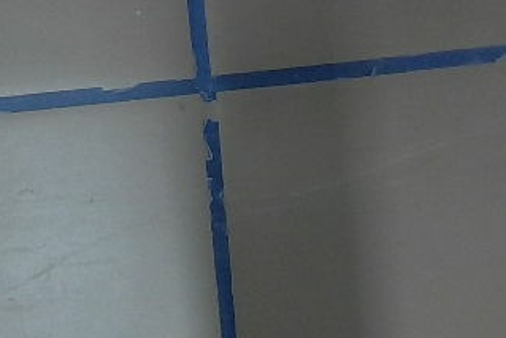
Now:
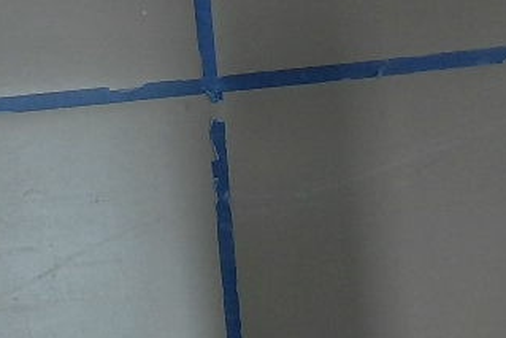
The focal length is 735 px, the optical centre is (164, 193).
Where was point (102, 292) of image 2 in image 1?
[97, 292]
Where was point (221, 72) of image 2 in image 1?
[214, 71]
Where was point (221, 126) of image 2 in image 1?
[215, 125]
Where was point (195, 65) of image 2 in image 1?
[189, 65]
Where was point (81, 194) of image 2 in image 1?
[76, 194]
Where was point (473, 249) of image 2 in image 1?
[467, 248]
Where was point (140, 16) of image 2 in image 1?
[134, 16]
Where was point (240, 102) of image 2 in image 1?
[234, 101]
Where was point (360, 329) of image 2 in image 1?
[355, 328]
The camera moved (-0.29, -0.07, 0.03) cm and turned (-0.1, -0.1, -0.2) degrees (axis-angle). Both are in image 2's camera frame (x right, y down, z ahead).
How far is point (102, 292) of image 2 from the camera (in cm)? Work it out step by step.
Match in image 1: (97, 292)
Lens distortion: small
With the camera's turn undone = (97, 292) rotated by (0.1, 0.1, 0.2) degrees = (98, 290)
Shift in x = 98 - 102 = -4 px, too small to triangulate
Estimated depth ≈ 47.5 cm
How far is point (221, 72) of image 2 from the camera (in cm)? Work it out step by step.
Match in image 1: (214, 71)
Lens distortion: small
With the camera's turn undone = (214, 71) rotated by (0.1, 0.1, 0.2) degrees = (216, 70)
Shift in x = 216 - 221 = -5 px, too small to triangulate
Estimated depth ≈ 44.8 cm
